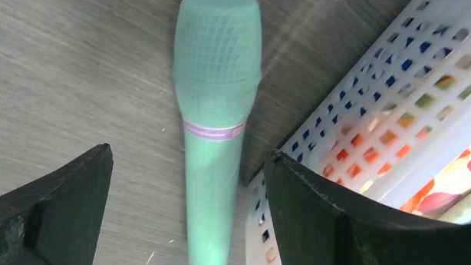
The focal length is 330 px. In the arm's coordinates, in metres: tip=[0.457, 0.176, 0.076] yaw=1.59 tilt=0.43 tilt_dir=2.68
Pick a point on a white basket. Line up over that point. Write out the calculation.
White basket: at (453, 35)
Spot straight below the gripper: (167, 97)
Error right in the picture: about 0.100 m
Error up in the picture: about 0.053 m
Picture right, in the arm's axes = (cos(yaw), sin(yaw)) = (cos(1.59), sin(1.59)) = (-0.019, 1.000)
Picture up, in the arm's axes = (-sin(yaw), cos(yaw)) = (-1.000, -0.019)
Move = error right * picture right + error up * picture up = 0.100 * (-0.019, 1.000) + 0.053 * (-1.000, -0.019) = (-0.055, 0.099) m
Target = tip + move = (0.457, 0.176) + (-0.055, 0.099) = (0.402, 0.275) m
Length of the move = sqrt((-0.055)^2 + 0.099^2) = 0.113 m
Lined up before the move (within 0.02 m)? 0.113 >= 0.02, so no
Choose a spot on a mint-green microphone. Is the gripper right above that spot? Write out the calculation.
Mint-green microphone: at (216, 67)
Spot straight below the gripper: (167, 97)
Error right in the picture: about 0.017 m
Error up in the picture: about 0.034 m
Picture right, in the arm's axes = (cos(yaw), sin(yaw)) = (cos(1.59), sin(1.59)) = (-0.019, 1.000)
Picture up, in the arm's axes = (-sin(yaw), cos(yaw)) = (-1.000, -0.019)
Move = error right * picture right + error up * picture up = 0.017 * (-0.019, 1.000) + 0.034 * (-1.000, -0.019) = (-0.034, 0.016) m
Target = tip + move = (0.457, 0.176) + (-0.034, 0.016) = (0.423, 0.192) m
Length of the move = sqrt((-0.034)^2 + 0.016^2) = 0.038 m
Lined up (within 0.02 m)? 0.038 >= 0.02, so no
